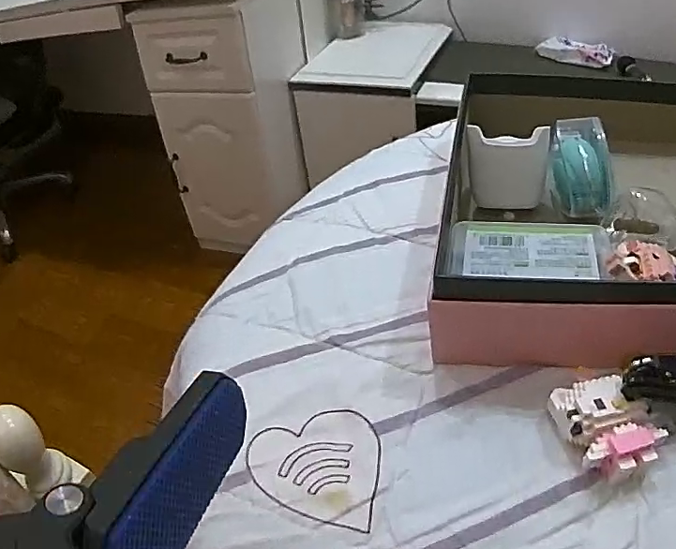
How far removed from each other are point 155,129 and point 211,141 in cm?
94.7

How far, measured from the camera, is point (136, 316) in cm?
139.6

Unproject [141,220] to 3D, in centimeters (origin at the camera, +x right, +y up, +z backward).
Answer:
(-60.7, 14.7, -169.0)

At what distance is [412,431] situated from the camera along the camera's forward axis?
26.3 centimetres

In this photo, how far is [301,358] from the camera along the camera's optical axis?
30.4 centimetres

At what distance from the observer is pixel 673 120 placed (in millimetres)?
388

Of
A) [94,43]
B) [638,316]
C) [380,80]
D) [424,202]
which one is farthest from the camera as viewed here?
[94,43]

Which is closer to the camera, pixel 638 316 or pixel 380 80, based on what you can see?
pixel 638 316

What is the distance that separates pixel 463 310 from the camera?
26.4cm

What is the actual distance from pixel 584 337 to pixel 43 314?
1.52m

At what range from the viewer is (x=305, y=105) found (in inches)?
51.31

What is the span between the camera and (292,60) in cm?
128.3

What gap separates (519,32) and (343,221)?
1.22 metres

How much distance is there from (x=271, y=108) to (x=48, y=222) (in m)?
1.00

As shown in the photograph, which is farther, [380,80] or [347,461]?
[380,80]

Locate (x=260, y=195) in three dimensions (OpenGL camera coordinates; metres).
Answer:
(-0.187, 0.182, -1.355)

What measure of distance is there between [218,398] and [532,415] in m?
0.19

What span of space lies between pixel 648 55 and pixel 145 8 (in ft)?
4.03

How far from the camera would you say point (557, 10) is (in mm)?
1275

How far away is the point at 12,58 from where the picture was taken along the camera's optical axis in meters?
1.52

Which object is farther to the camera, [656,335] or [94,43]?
[94,43]

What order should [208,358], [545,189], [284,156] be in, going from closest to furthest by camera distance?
[208,358]
[545,189]
[284,156]

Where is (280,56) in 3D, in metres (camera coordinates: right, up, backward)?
(-0.144, 0.481, -1.235)
